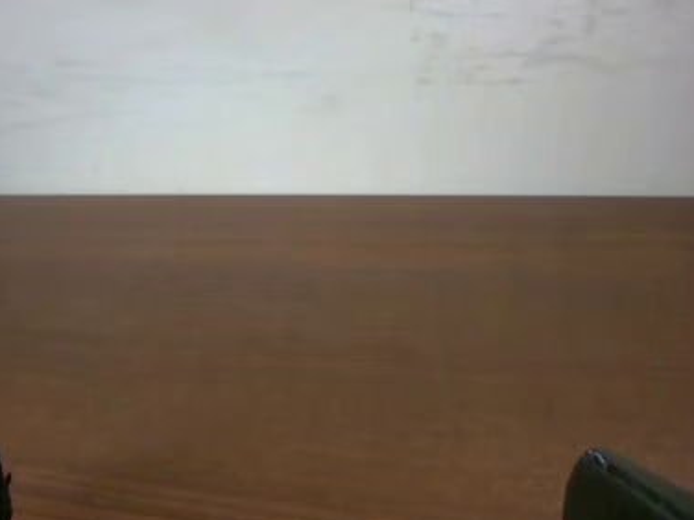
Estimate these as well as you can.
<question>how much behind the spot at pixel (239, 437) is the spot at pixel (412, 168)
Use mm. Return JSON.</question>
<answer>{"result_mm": 281}</answer>
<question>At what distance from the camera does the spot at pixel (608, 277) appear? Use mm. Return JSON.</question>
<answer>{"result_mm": 476}</answer>
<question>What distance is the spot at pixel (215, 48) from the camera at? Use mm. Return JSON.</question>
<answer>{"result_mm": 571}</answer>
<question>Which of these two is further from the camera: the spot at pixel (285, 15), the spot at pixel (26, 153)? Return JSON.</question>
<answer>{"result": "spot at pixel (26, 153)"}</answer>
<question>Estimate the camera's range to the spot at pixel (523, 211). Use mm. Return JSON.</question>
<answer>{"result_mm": 581}</answer>
